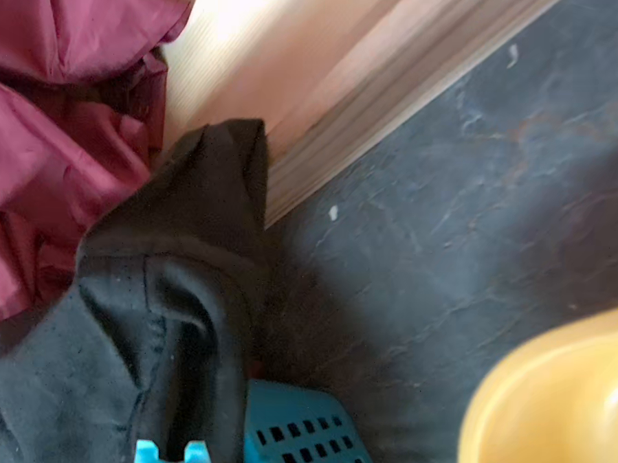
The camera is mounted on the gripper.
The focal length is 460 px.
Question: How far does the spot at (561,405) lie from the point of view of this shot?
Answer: Roughly 7.5 in.

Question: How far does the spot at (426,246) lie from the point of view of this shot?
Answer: Roughly 9.6 in.

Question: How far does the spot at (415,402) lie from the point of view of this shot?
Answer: Roughly 9.8 in.

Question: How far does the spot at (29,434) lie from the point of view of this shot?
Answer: Roughly 6.5 in.

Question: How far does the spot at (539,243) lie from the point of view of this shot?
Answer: Roughly 8.6 in.

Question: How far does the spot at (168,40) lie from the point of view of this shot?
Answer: Roughly 14.3 in.

